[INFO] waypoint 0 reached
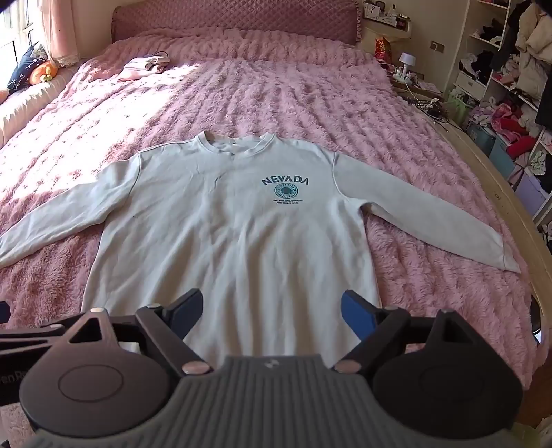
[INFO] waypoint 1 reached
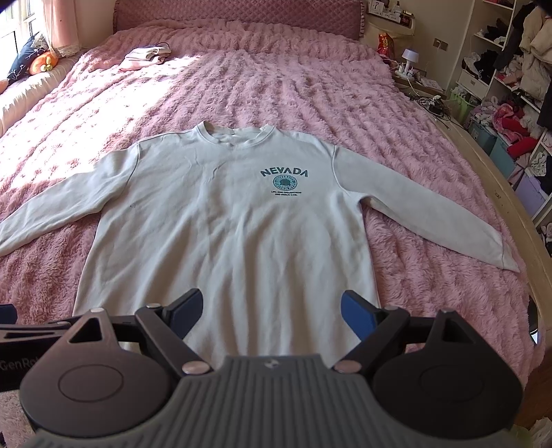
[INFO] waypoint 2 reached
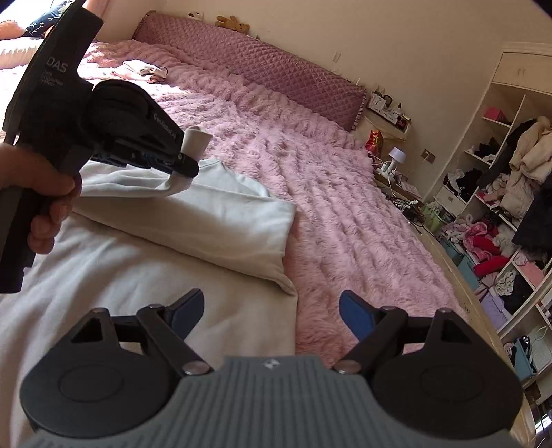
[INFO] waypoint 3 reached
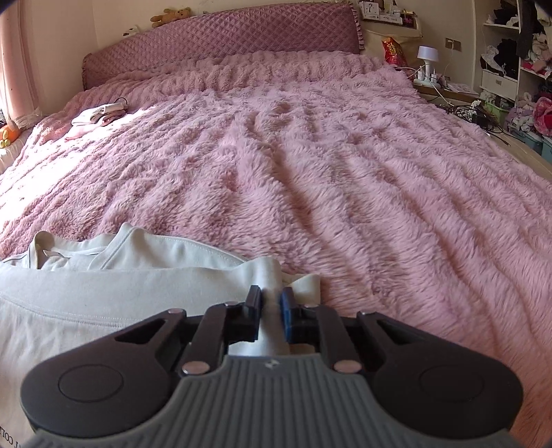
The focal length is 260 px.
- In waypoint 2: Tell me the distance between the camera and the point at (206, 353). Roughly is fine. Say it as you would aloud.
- nineteen centimetres
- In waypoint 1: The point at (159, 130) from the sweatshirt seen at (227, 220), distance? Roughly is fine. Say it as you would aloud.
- thirty-nine centimetres
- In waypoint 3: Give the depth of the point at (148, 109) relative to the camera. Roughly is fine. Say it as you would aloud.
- ninety-six centimetres
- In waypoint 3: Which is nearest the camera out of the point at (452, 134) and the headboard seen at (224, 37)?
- the point at (452, 134)
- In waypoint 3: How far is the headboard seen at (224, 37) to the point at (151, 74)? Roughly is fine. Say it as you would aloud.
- fifty-four centimetres
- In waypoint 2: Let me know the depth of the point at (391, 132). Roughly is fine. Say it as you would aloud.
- one hundred eighty-nine centimetres
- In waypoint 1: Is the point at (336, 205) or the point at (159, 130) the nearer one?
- the point at (336, 205)
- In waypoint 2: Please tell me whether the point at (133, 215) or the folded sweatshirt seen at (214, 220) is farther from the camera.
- the folded sweatshirt seen at (214, 220)
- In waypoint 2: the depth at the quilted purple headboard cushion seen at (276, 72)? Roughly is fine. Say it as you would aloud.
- one hundred seventy-two centimetres
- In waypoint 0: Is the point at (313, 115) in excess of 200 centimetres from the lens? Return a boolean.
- false
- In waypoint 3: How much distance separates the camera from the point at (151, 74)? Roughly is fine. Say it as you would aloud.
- one hundred thirty-five centimetres
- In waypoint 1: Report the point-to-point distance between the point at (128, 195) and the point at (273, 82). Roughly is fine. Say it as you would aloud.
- seventy-six centimetres
